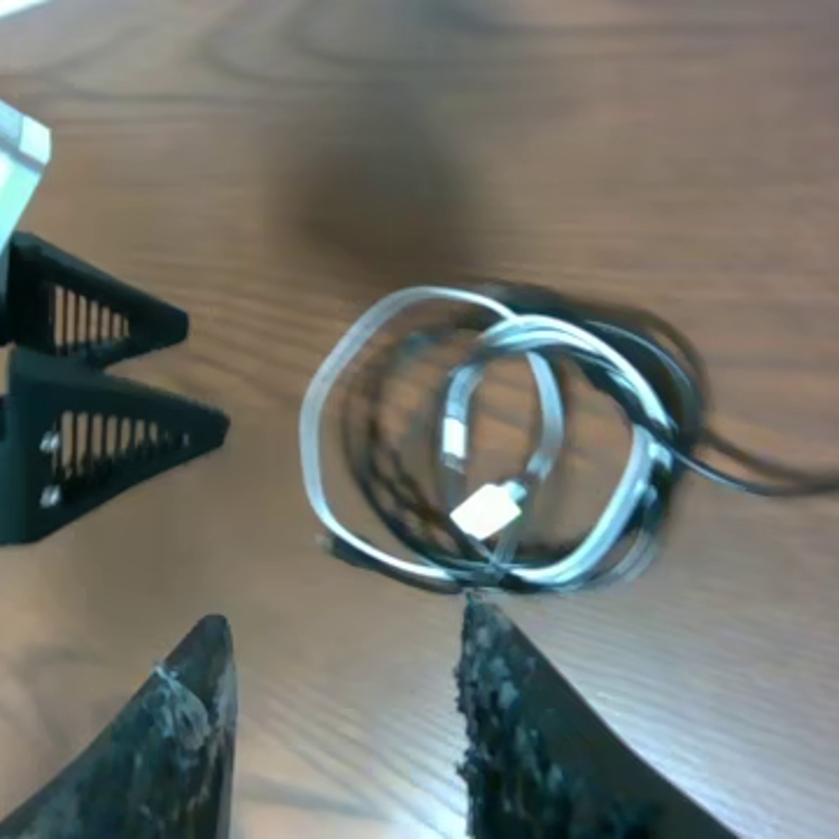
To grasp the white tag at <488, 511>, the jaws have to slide right.
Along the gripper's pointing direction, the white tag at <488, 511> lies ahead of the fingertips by 23.3 centimetres.
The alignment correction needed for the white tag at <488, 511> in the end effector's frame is 7.3 centimetres right and 11.7 centimetres down.
